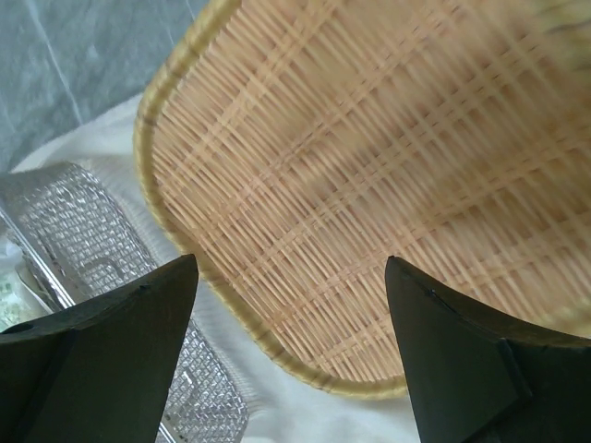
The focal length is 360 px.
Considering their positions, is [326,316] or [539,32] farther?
[326,316]

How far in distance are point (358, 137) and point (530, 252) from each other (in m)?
0.093

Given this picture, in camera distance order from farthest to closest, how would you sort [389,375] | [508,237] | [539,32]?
1. [389,375]
2. [508,237]
3. [539,32]

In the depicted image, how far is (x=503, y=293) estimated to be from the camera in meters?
0.171

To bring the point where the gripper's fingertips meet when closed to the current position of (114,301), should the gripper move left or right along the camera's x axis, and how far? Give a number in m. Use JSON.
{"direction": "left", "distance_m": 0.043}

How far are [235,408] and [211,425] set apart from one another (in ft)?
0.089

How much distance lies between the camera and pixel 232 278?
232mm

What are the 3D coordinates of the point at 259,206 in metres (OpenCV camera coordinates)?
(-0.025, -0.008, 0.207)

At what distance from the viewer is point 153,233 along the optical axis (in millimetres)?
250

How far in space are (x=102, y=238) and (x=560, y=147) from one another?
0.829 feet

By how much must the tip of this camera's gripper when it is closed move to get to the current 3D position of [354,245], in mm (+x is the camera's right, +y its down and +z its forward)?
(32, -5, 41)

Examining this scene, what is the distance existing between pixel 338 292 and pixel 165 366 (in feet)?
0.360

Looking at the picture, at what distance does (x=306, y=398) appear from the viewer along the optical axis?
251mm

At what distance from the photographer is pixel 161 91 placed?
0.646 feet

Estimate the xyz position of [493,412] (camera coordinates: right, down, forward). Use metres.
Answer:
(0.034, 0.035, 0.065)

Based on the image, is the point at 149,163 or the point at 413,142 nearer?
the point at 413,142

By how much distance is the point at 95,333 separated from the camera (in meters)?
0.078

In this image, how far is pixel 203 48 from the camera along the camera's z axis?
18.3 centimetres

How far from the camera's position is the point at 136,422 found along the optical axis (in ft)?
0.315

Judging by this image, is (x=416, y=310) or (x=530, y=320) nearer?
(x=416, y=310)

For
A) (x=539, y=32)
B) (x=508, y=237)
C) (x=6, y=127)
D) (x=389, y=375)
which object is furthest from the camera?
(x=6, y=127)

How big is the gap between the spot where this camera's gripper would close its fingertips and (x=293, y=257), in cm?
6.1

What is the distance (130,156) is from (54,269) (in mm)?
80

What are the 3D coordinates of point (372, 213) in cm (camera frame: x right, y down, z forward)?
(3.4, -0.3, 18.0)

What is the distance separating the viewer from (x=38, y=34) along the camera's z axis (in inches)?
8.99

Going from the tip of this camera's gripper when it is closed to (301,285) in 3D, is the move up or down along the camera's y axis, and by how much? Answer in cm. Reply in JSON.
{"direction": "down", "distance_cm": 2.0}
